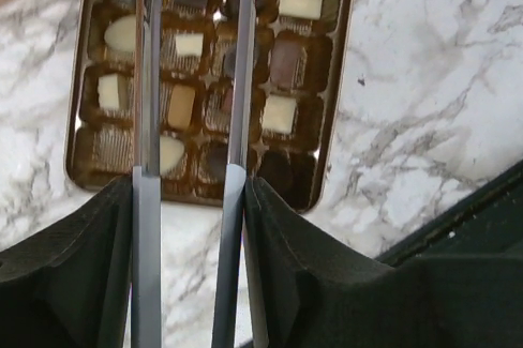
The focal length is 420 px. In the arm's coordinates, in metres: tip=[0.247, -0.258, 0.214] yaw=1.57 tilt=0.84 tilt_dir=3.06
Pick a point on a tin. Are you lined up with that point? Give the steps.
Tin: pixel (342, 54)
Going straight down, the gripper lands at: (181, 149)
Offset right in the image ≈ 0.113 m
Offset up in the image ≈ 0.068 m
Image right, in the arm's axes = (cos(yaw), sin(yaw)) = (cos(1.57), sin(1.57)) = (0.001, 1.000)
Image up, in the arm's axes = (-sin(yaw), cos(yaw)) = (-1.000, 0.001)
Move = offset right · image right + offset up · image up = 0.113 · (0.001, 1.000) + 0.068 · (-1.000, 0.001) = (-0.068, 0.113) m
Target = tip + move = (0.247, -0.258) + (-0.068, 0.113) = (0.179, -0.145) m
Length of the move = √((-0.068)² + 0.113²) = 0.132 m
Lined up (within 0.02 m)? 0.132 ≥ 0.02, so no
